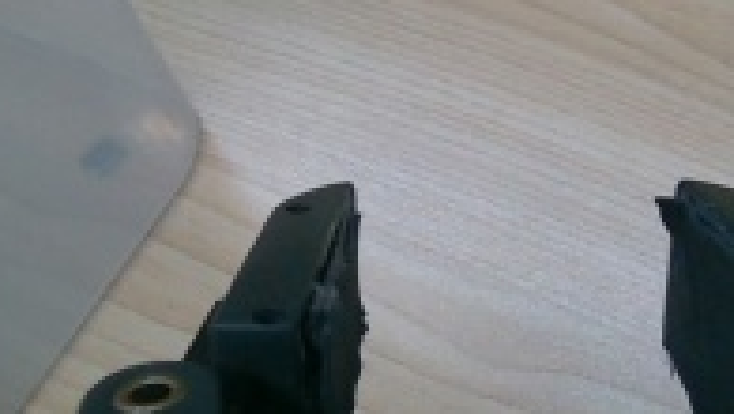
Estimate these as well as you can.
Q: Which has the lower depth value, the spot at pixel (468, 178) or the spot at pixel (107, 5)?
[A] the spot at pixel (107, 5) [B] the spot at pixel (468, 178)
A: A
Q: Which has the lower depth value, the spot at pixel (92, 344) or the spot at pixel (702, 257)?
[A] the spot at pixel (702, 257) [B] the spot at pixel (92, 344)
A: A
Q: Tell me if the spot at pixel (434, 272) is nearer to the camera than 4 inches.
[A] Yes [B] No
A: B
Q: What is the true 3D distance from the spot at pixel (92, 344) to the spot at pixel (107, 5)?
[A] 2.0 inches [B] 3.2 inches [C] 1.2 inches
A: B
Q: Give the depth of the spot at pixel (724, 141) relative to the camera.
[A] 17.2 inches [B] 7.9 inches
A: B
